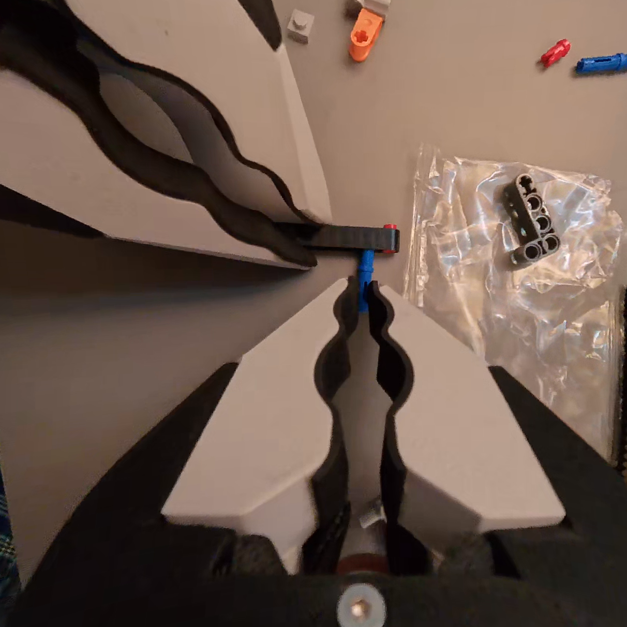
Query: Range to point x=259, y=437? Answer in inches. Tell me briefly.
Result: The z-distance from the camera to point x=259, y=437 is 3.0 inches.
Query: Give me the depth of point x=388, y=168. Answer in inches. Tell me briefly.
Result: The camera sees point x=388, y=168 at a depth of 6.1 inches.
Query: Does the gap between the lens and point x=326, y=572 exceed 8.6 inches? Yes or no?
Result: no
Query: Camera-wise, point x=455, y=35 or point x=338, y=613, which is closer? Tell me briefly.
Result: Between point x=455, y=35 and point x=338, y=613, the lens is nearest to point x=338, y=613.
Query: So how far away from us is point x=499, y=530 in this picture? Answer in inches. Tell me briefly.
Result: Point x=499, y=530 lies at roughly 2.3 inches from the camera.
